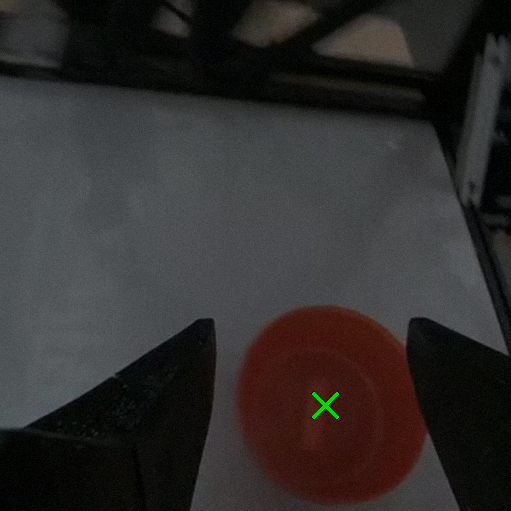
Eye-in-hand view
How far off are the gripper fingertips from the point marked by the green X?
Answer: 22.5 centimeters
